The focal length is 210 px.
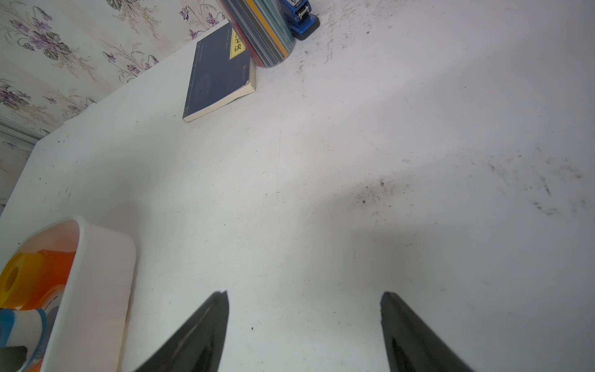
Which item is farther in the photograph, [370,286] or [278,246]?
[278,246]

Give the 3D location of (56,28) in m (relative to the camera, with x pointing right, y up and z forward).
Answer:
(-0.510, 0.307, 0.438)

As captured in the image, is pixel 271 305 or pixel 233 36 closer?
pixel 271 305

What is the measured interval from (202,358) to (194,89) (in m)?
0.364

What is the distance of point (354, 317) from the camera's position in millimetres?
156

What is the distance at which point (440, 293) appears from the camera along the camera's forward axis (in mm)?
142

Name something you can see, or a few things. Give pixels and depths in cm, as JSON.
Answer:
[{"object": "small blue stapler", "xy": [299, 15], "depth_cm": 27.8}, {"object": "dark blue booklet", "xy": [218, 73], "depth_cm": 33.2}]

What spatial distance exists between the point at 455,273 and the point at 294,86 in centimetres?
24.4

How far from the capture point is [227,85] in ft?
1.014

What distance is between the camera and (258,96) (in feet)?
0.950

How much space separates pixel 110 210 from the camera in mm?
328

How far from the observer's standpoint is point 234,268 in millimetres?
208

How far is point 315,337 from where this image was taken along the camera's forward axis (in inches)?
6.33

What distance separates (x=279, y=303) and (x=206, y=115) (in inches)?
10.69

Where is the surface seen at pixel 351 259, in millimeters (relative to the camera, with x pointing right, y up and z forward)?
(43, -57, 171)

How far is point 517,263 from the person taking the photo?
13.3 centimetres

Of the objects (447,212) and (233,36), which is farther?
(233,36)

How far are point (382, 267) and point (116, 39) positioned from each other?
0.673m
